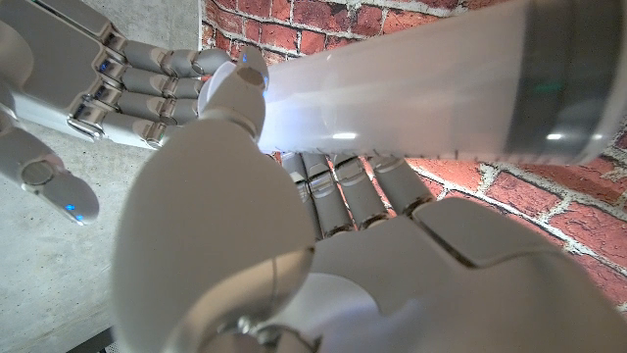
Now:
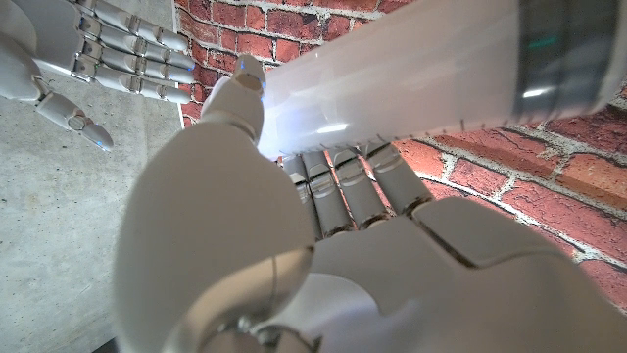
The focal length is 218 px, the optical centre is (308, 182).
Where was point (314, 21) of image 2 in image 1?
[343, 11]
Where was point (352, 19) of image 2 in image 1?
[385, 9]
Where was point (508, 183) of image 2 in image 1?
[561, 205]
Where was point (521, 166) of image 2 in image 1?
[580, 186]
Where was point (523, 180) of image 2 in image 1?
[581, 203]
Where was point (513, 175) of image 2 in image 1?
[569, 196]
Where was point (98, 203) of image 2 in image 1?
[120, 187]
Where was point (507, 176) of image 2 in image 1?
[561, 197]
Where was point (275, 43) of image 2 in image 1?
[300, 34]
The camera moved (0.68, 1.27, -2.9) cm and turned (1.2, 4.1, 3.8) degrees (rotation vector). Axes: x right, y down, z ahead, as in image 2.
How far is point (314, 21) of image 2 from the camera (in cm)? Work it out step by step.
Same point in image 1: (343, 11)
Lens distortion: small, but non-square pixels can throw off triangulation
Depth ~ 61.7 cm
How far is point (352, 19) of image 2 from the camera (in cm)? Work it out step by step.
Same point in image 1: (385, 9)
Lens distortion: small, but non-square pixels can throw off triangulation
Depth ~ 55.5 cm
